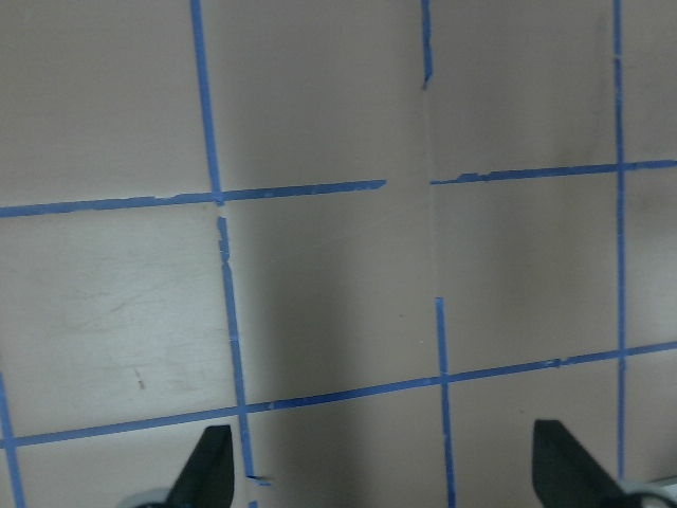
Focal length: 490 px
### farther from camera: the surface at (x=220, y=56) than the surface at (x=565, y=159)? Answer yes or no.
no

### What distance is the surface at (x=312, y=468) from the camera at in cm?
57.7 cm

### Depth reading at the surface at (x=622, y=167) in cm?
60.9 cm

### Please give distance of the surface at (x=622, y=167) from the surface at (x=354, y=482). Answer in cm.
50.7 cm

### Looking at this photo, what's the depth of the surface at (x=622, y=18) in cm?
58.6 cm

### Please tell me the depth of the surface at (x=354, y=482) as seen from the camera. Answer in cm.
58.9 cm

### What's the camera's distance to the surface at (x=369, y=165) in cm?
54.8 cm

